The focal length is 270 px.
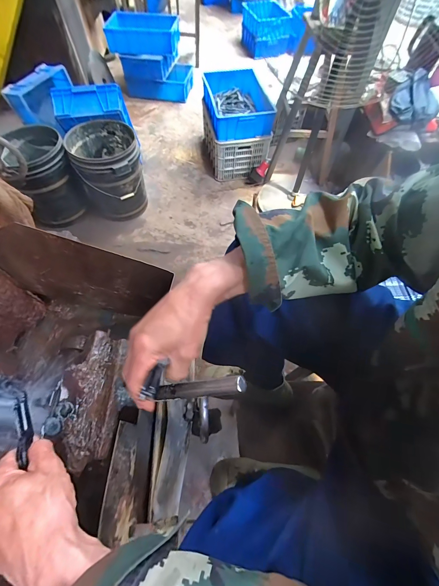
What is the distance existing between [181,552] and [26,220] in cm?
63.5

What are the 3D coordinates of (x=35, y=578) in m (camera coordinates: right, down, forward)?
(-0.128, 0.199, 0.189)

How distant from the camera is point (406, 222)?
0.270 meters

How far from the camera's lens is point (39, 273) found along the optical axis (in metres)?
0.477

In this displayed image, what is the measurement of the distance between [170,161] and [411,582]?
2301mm

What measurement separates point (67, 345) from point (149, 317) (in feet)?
0.975

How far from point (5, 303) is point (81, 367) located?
239 millimetres

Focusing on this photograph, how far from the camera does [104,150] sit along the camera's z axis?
1679mm

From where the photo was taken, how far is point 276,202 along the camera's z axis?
69.85 inches

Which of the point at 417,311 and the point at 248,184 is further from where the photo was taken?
the point at 248,184

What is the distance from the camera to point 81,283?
0.489 meters

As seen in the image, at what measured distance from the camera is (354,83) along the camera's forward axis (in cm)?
112.6

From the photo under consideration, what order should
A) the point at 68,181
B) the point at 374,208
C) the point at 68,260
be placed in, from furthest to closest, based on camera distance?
the point at 68,181 > the point at 68,260 > the point at 374,208

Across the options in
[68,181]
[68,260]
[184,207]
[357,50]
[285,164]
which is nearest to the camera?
[68,260]

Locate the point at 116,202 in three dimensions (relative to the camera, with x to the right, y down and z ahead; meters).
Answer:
(-0.641, -0.561, 1.688)

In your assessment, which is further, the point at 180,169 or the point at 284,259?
the point at 180,169

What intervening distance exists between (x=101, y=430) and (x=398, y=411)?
0.354 m

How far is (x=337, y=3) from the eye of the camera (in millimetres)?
1105

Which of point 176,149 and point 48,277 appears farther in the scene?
point 176,149

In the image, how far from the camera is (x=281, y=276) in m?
0.298

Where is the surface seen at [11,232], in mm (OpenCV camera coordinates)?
(-308, -89, 401)

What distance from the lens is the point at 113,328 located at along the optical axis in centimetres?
57.3

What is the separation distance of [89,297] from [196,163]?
6.160 ft
